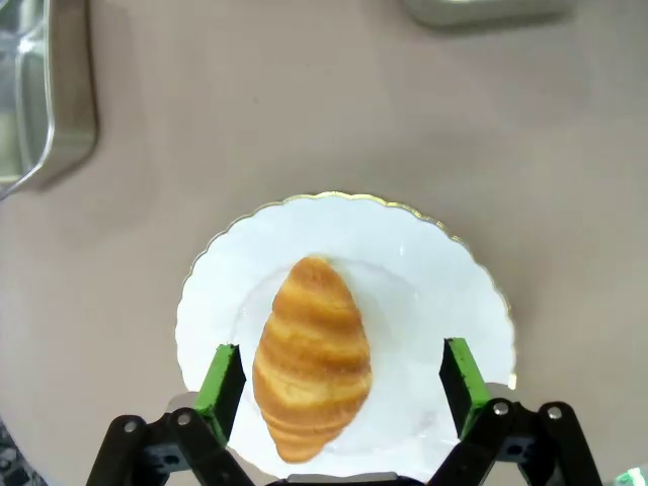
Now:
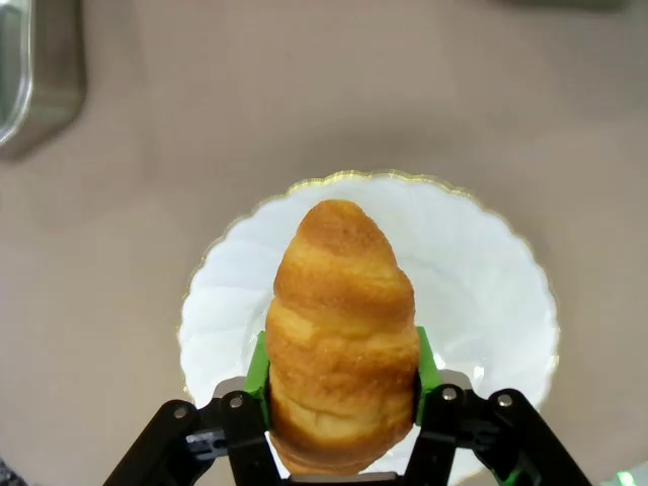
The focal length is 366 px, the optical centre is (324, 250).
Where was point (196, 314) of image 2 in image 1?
[191, 315]
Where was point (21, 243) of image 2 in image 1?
[47, 260]
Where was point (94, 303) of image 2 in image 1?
[110, 310]
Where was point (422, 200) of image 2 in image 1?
[367, 212]
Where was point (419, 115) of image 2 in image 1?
[365, 140]
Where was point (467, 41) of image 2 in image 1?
[404, 70]
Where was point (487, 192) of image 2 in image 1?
[430, 202]
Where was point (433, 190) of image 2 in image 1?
[375, 203]
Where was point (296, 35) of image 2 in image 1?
[261, 81]
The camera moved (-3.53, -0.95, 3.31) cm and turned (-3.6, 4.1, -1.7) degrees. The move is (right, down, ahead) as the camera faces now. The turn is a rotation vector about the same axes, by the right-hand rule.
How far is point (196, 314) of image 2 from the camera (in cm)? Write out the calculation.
Same point in image 1: (191, 315)
Lens distortion: too large to triangulate
Depth ≈ 19.6 cm
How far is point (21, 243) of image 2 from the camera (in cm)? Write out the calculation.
Same point in image 1: (47, 260)
Lens distortion: too large to triangulate
Depth ≈ 21.8 cm
